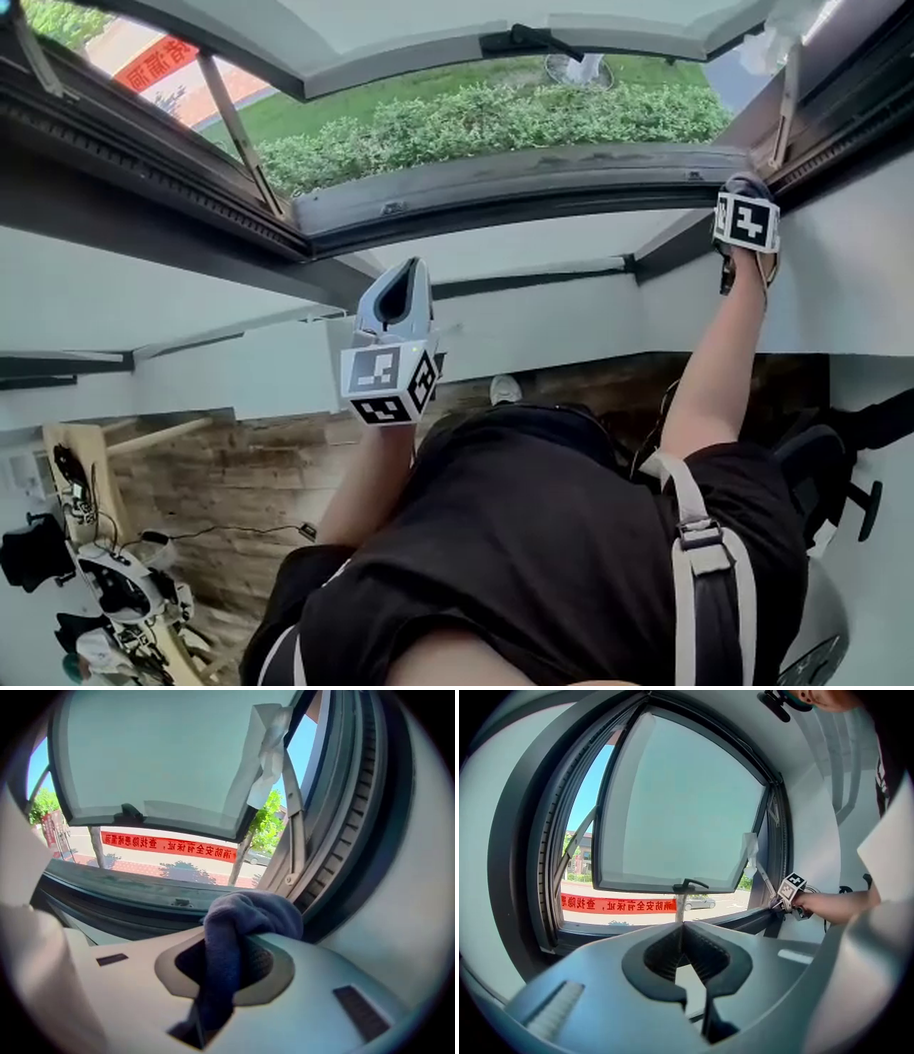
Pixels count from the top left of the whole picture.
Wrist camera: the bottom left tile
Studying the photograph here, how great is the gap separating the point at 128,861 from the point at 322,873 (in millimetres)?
4563

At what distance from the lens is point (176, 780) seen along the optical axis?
222 millimetres

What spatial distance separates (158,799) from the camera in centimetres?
25.7

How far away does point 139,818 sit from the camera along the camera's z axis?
0.272 m

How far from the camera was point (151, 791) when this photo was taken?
232 millimetres

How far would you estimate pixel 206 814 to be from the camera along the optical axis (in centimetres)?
31.3

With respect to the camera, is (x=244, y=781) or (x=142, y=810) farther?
(x=142, y=810)

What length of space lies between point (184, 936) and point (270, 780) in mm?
285

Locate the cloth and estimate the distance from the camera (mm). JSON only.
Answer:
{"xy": [239, 921], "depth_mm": 79}

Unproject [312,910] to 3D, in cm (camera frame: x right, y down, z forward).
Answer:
(8.8, 3.9, 9.2)

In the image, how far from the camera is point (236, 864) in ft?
14.197

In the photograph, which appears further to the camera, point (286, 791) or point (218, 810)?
point (218, 810)

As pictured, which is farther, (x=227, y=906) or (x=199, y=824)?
(x=199, y=824)

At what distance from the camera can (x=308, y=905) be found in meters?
0.096

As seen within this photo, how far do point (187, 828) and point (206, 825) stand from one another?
62 millimetres

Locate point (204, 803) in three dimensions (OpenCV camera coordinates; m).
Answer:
(-0.072, -0.208, 0.287)

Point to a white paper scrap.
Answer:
(269,739)

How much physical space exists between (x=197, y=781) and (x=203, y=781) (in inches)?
0.61

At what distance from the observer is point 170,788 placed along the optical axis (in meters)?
0.240
